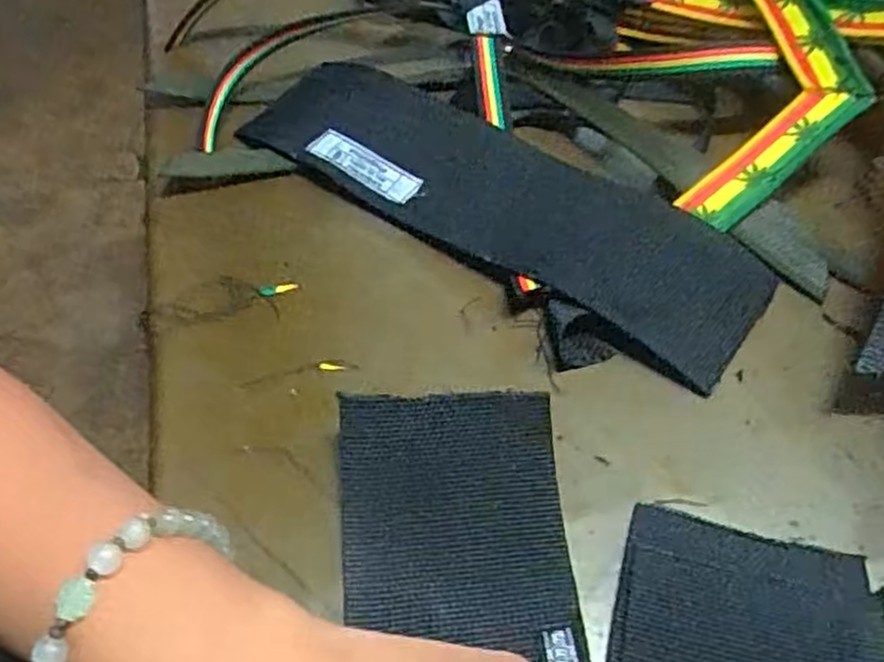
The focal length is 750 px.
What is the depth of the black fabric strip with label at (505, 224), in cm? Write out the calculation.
Edges: (295, 82), (748, 335)
Actual span ≈ 25.2 cm
Apparent span = √((748 − 295)² + (335 − 82)²) = 519 px
Depth = focal length × actual span ÷ apparent span = 750 × 25.2 ÷ 519 = 36.4 cm
